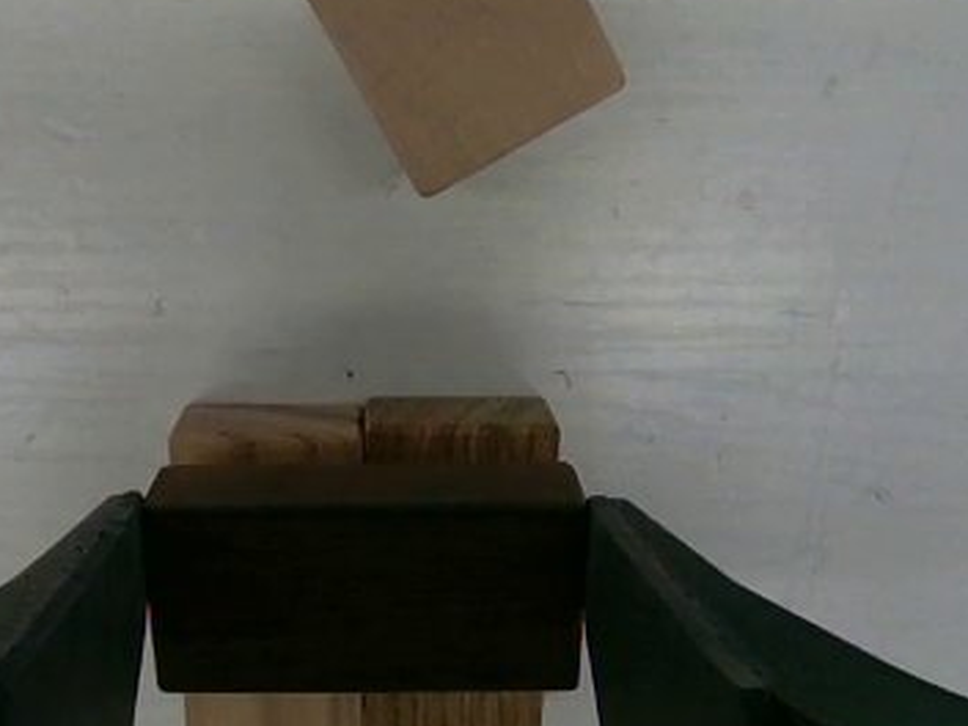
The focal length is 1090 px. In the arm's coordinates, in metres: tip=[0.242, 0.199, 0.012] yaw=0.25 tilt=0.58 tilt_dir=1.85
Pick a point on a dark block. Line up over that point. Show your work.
Dark block: pixel (400, 576)
Going straight down, the gripper lands at: (377, 501)
Error right in the image ~ 0.003 m
Error up in the image ~ -0.008 m
Image right, in the arm's axes = (cos(yaw), sin(yaw)) = (cos(0.25), sin(0.25)) = (0.969, 0.247)
Image up, in the arm's axes = (-sin(yaw), cos(yaw)) = (-0.247, 0.969)
Move = error right * image right + error up * image up = 0.003 * (0.969, 0.247) + (-0.008) * (-0.247, 0.969) = (0.005, -0.007) m
Target = tip + move = (0.242, 0.199) + (0.005, -0.007) = (0.247, 0.192) m
Distance to move = sqrt(0.005**2 + (-0.007)**2) = 0.009 m
Already lined up (within 0.02 m)? 0.009 < 0.02, so yes
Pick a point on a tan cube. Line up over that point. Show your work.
Tan cube: pixel (466, 31)
Going straight down, the gripper lands at: (377, 501)
Error right in the image ~ 0.010 m
Error up in the image ~ 0.061 m
Image right, in the arm's axes = (cos(yaw), sin(yaw)) = (cos(0.25), sin(0.25)) = (0.969, 0.247)
Image up, in the arm's axes = (-sin(yaw), cos(yaw)) = (-0.247, 0.969)
Move = error right * image right + error up * image up = 0.010 * (0.969, 0.247) + 0.061 * (-0.247, 0.969) = (-0.005, 0.062) m
Target = tip + move = (0.242, 0.199) + (-0.005, 0.062) = (0.237, 0.261) m
Distance to move = sqrt((-0.005)**2 + 0.062**2) = 0.062 m
Already lined up (within 0.02 m)? 0.062 >= 0.02, so no
